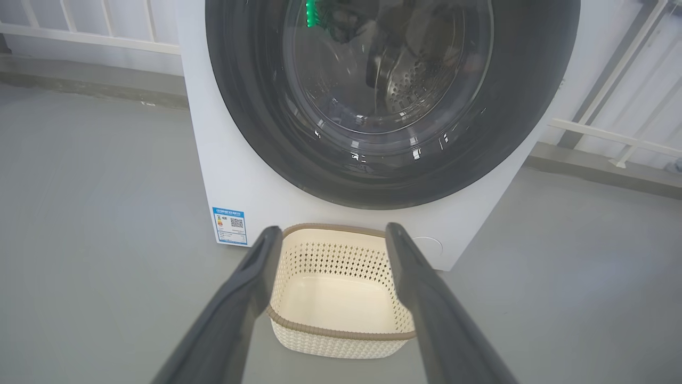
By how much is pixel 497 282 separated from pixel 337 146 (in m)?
0.548

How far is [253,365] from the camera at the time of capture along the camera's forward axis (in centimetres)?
42.7

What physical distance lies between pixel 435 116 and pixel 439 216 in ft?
0.712

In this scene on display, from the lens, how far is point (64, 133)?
0.813m

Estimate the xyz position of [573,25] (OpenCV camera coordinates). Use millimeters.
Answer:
(279, -190, 295)

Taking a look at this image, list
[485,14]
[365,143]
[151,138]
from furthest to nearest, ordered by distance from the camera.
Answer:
[151,138] > [365,143] > [485,14]

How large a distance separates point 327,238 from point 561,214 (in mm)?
966

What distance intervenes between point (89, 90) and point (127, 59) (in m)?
0.215

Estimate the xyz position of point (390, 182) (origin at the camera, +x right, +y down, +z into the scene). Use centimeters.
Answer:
(8.6, -0.4, 44.7)

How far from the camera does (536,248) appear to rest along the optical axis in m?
0.779

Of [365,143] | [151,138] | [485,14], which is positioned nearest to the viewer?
[485,14]

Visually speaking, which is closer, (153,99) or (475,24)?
(475,24)

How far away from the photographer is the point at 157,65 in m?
1.116

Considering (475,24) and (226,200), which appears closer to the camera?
(475,24)

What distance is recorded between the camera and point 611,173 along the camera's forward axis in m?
1.210

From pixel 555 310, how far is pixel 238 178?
778 mm

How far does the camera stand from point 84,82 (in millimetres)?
990

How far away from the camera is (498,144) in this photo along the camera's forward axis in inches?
15.59

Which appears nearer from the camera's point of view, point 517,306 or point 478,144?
point 478,144

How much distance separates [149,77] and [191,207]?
0.795 m

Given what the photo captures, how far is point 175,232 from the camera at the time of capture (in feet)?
2.024

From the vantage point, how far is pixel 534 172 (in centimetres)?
125.0

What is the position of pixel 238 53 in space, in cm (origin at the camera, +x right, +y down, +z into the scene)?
(-13.3, -17.2, 33.8)
